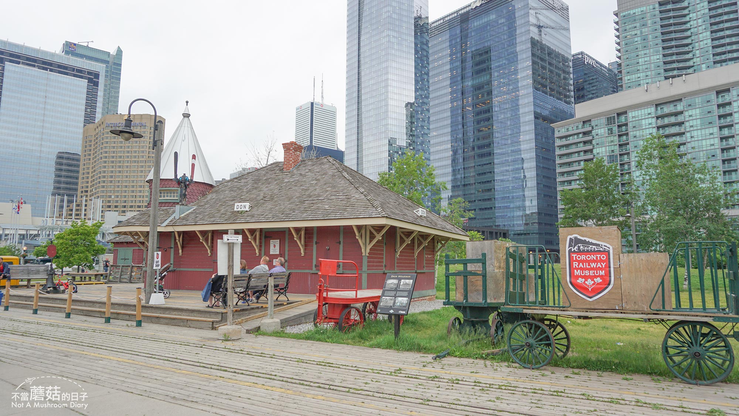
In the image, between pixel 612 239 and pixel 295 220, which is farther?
pixel 295 220

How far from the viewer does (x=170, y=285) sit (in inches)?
787

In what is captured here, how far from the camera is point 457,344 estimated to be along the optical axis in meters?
8.27

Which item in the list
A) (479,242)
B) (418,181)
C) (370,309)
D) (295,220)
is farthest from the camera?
(418,181)

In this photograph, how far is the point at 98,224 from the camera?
4144 cm

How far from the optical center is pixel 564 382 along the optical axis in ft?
19.8

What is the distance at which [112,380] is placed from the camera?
20.1ft

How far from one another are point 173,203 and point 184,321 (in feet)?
40.6

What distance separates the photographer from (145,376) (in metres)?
6.33

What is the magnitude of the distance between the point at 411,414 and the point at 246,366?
3320mm

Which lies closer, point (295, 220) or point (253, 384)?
point (253, 384)

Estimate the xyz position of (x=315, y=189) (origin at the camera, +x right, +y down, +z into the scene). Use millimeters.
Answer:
(-2288, -765, 18078)

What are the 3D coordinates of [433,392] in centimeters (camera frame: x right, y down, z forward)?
(83, 237, 549)

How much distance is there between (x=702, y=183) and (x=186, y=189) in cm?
3788

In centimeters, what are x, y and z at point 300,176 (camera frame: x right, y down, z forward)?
(-323, -148, 2012)

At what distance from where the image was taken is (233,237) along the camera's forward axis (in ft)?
32.3

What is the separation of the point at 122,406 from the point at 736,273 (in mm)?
8102

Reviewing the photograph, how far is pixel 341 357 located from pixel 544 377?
11.0ft

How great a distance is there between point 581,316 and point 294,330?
6904mm

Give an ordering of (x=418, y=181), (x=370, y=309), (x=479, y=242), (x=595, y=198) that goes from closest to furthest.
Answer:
(x=479, y=242), (x=370, y=309), (x=418, y=181), (x=595, y=198)

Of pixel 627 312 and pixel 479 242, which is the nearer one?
pixel 627 312

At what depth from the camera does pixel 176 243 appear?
1988 cm

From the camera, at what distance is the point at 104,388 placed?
5.69m
